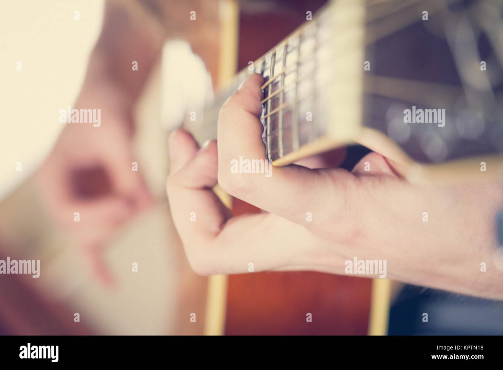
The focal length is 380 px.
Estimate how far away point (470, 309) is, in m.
0.204
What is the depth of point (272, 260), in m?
0.186
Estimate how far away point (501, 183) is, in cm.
17.8
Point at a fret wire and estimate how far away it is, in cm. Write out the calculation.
Location: (313, 94)
Edge pixels: (311, 140), (317, 23)
Size in pixels = sqrt((317 - 311)^2 + (140 - 23)^2) = 117 px
Real size ≈ 4.2 cm
Distance from the camera = focal length * real size / size in pixels = 380 * 4.2 / 117 = 13.6 cm
